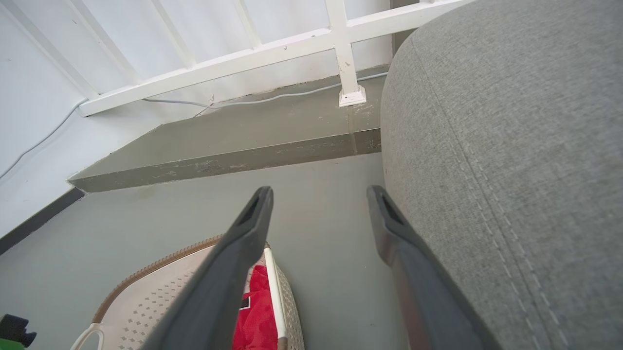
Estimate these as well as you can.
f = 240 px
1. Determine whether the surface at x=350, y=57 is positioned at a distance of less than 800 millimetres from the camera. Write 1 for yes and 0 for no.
1
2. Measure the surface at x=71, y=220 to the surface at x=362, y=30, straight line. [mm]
1084 millimetres.
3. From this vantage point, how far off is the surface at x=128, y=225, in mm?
680 millimetres.
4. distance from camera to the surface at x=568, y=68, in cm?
12.3 centimetres.
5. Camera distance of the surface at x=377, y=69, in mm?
759 millimetres.
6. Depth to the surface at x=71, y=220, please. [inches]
30.7 inches.
